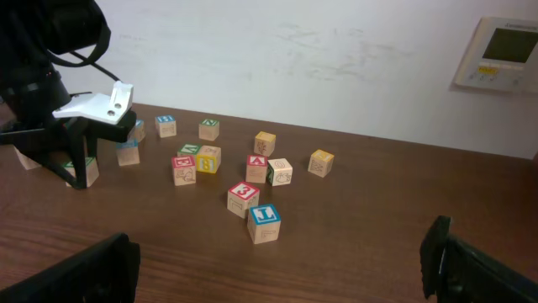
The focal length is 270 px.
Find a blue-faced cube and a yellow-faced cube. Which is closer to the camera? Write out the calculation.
Blue-faced cube: at (264, 218), depth ≈ 31.0 cm
Yellow-faced cube: at (322, 159), depth ≈ 44.5 cm
Compare the depths: 31.0 < 44.5
Answer: blue-faced cube
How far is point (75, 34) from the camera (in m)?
0.282
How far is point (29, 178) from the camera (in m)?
0.371
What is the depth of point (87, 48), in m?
0.591
